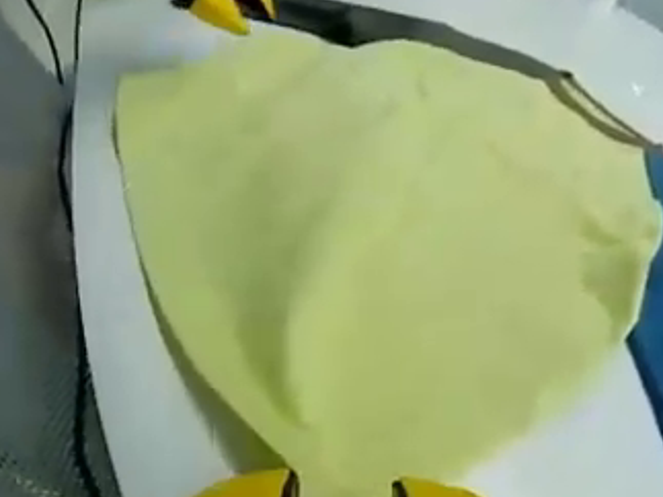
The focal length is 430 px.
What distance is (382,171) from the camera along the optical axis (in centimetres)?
24.9

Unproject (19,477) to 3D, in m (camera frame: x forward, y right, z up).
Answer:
(0.116, -0.119, -0.084)

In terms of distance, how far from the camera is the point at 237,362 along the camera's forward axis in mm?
167

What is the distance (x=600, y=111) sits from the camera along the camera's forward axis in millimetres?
338

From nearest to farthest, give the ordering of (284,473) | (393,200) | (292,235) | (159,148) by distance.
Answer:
1. (284,473)
2. (292,235)
3. (393,200)
4. (159,148)

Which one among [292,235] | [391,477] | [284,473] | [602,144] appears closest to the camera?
[284,473]

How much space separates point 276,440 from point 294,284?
0.229 ft

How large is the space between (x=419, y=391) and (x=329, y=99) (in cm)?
21.4

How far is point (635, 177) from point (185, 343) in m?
0.328

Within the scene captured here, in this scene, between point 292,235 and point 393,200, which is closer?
point 292,235

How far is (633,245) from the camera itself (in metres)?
0.221

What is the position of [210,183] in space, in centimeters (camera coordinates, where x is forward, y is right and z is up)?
(23.5, -6.8, 3.7)

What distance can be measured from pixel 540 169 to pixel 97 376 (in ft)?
0.933

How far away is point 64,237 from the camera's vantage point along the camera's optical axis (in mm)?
230

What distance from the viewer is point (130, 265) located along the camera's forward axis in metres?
0.201

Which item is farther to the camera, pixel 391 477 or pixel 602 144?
pixel 602 144

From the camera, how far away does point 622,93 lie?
38.9 cm

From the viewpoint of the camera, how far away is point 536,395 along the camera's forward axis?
0.164 meters

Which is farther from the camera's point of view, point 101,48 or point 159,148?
point 101,48

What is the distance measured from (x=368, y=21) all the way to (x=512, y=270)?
33.0 cm

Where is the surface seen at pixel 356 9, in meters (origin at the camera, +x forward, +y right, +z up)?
(0.447, 0.028, 0.277)

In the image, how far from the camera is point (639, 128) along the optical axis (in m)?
0.337

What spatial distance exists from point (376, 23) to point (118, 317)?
38.0 cm
